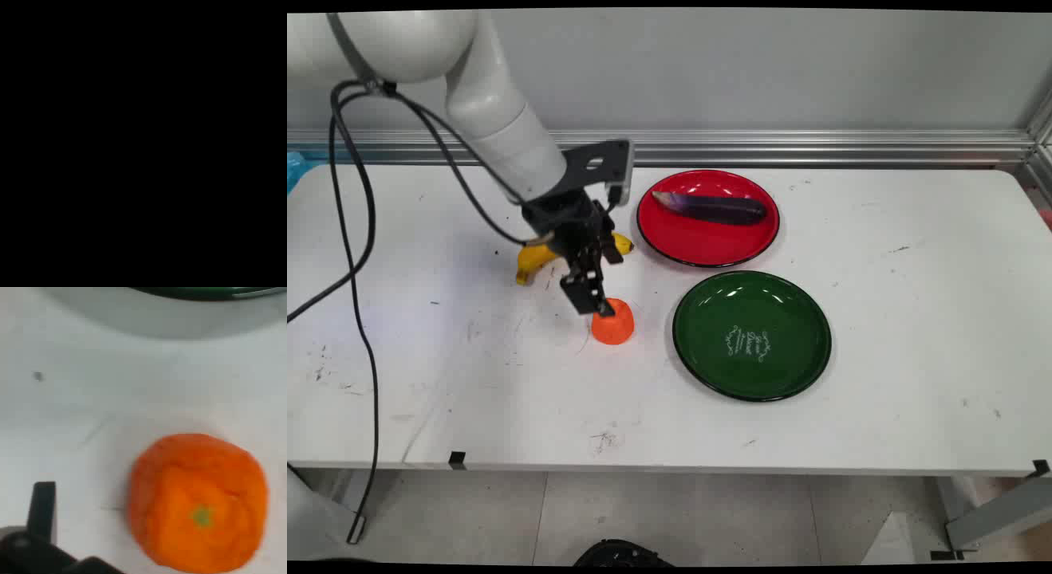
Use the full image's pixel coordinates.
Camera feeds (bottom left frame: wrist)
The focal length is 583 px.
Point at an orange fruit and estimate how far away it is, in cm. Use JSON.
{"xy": [198, 502], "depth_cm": 23.7}
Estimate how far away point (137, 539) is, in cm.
25.9
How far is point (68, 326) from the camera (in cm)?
28.8
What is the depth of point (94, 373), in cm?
28.7
